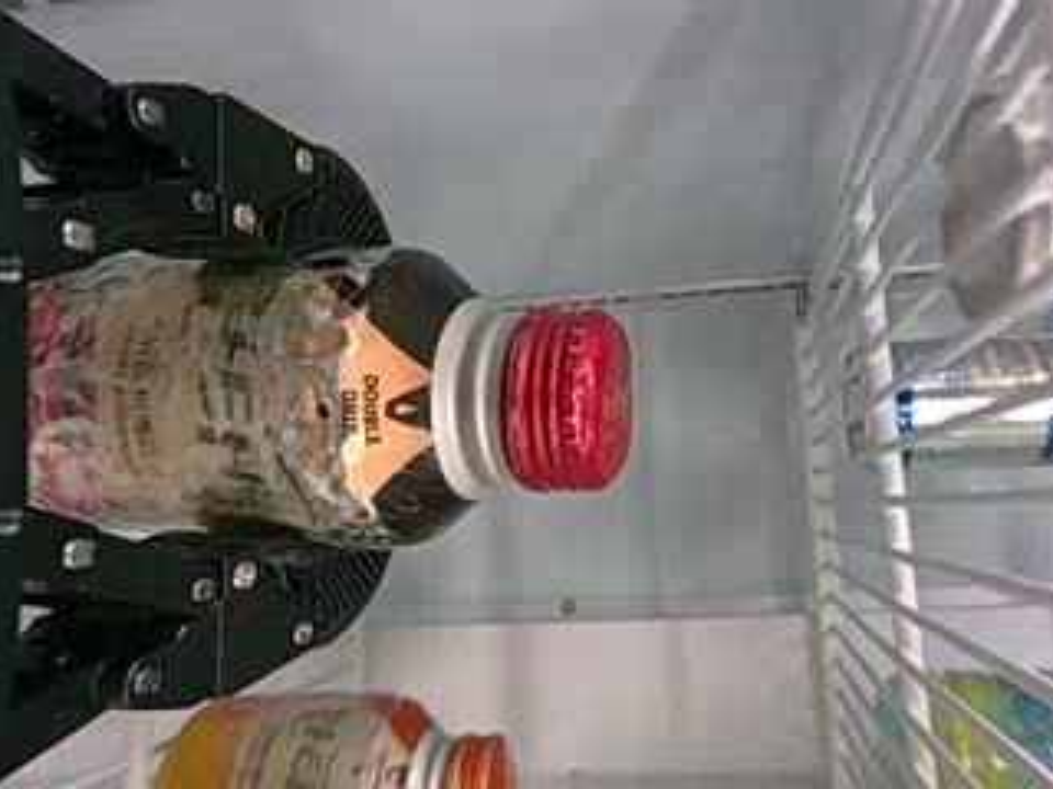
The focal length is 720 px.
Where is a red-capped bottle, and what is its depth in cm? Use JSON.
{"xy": [317, 396], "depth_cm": 12.9}
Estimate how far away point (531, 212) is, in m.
0.310
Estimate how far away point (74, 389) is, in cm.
14.1
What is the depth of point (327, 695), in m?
0.297
